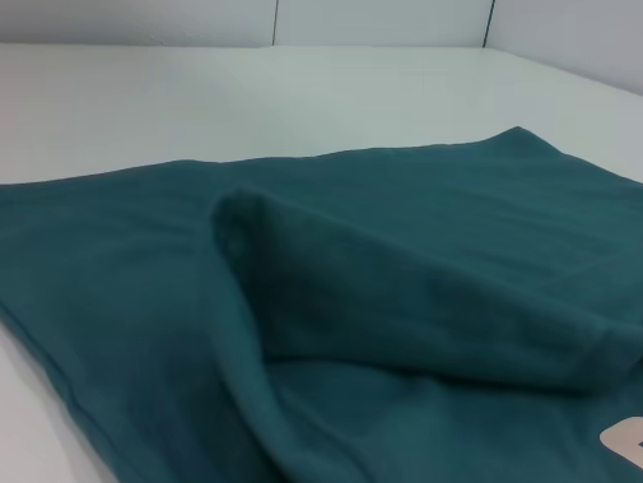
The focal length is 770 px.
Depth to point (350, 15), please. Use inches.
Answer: 43.5 inches.
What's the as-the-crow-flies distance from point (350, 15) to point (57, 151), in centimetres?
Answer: 64.0 centimetres.
